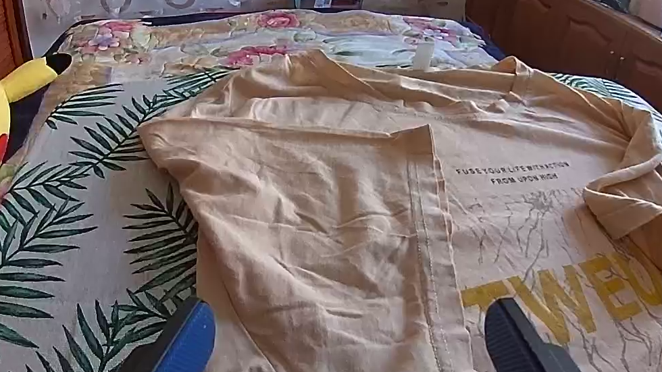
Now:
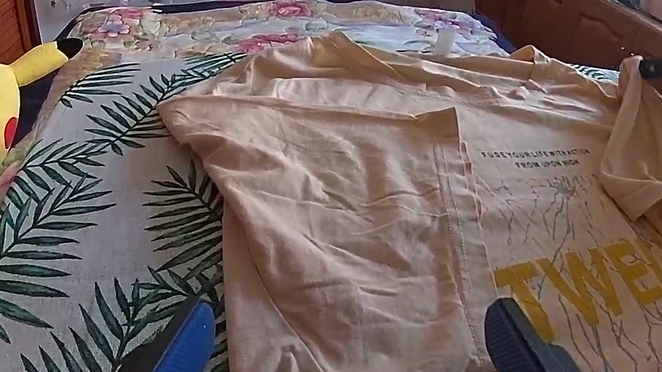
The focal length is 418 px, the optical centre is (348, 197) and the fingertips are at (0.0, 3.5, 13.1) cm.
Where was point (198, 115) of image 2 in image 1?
[176, 138]
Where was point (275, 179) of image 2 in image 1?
[247, 203]
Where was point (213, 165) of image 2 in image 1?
[188, 190]
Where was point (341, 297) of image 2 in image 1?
[307, 320]
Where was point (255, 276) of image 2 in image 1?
[225, 299]
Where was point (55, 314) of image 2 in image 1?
[41, 335]
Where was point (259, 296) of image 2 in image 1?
[229, 319]
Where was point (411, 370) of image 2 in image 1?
out of view
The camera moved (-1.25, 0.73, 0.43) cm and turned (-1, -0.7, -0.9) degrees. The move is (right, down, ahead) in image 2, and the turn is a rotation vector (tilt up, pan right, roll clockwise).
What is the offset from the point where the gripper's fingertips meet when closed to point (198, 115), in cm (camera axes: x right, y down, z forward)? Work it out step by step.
In image 1: (176, 138)
Lens distortion: too large to triangulate
Depth ≈ 24.2 cm
Right of the camera ≈ -9.2 cm
Down from the camera ≈ -5.0 cm
Offset = (right, down, depth) - fingertips = (-9.2, -5.0, 24.2) - (0.0, 3.5, 13.1) = (-9.2, -8.5, 11.1) cm
Between the fingers? no
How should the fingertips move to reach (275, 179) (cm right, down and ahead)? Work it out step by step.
In image 1: (247, 203)
Lens distortion: small
Corrected for the turn = (247, 203) rotated by (1, 0.7, 0.9) degrees = (252, 194)
Parallax in x = 252 - 275 = -23 px
Pixels from centre = 252 - 348 = -96 px
Depth = (focal length · move right - pixels from centre · move ahead) / parallax = (418 · (-1.25) - (-96) · 0.43) / (-23) = (-522.5 - (-41.28)) / (-23) = -481.22 / (-23) = 20.9 cm
Right of the camera = (x - centre x) · depth / focal length = (275 - 348) · 20.9 / 418 = -3.6 cm
Down from the camera = (y - centre y) · depth / focal length = (179 - 197) · 20.9 / 418 = -0.9 cm
Offset = (right, down, depth) - fingertips = (-3.6, -0.9, 20.9) - (0.0, 3.5, 13.1) = (-3.6, -4.4, 7.8) cm
Between the fingers? no
